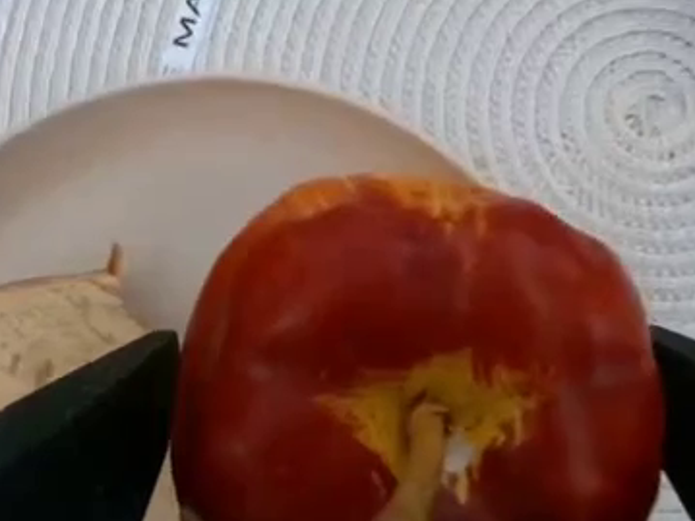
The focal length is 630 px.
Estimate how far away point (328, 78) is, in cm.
16.8
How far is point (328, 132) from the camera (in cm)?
15.8
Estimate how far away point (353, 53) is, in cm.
16.9
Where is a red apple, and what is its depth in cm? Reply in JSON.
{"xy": [421, 423], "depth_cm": 7.4}
